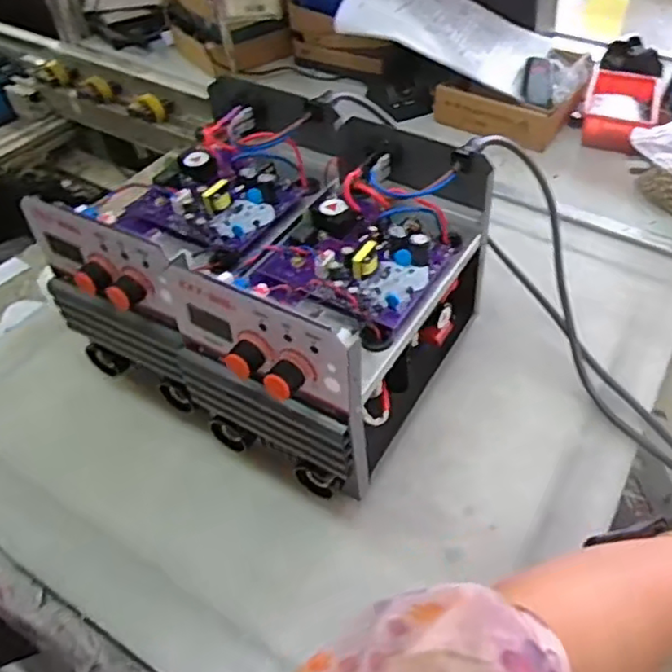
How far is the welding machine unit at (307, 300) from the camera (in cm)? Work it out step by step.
Opposite edges: (429, 140), (235, 450)
Real span ≈ 30.8 cm
Span in the image = √((429 − 235)² + (450 − 140)²) = 366 px
Focal length ≈ 630 px
Distance from the camera = focal length × real span ÷ span in the image = 630 × 30.8 ÷ 366 = 53.0 cm
